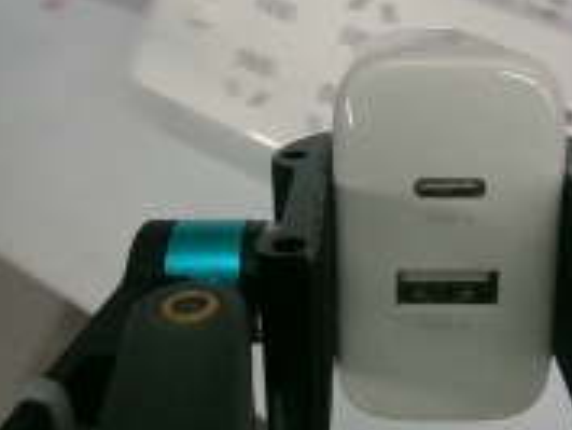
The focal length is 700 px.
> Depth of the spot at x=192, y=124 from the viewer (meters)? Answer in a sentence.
Seen from the camera, the spot at x=192, y=124 lies at a depth of 0.352m.
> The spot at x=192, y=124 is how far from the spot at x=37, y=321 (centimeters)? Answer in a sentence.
In the real scene, the spot at x=37, y=321 and the spot at x=192, y=124 are separated by 100.5cm, point to point.
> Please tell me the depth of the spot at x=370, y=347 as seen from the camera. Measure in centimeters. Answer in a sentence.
From the lens, the spot at x=370, y=347 is about 10.6cm away.
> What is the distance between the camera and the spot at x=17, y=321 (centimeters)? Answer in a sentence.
The z-distance from the camera to the spot at x=17, y=321 is 128.1cm.
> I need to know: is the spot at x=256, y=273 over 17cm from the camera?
no
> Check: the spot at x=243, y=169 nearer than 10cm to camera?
no
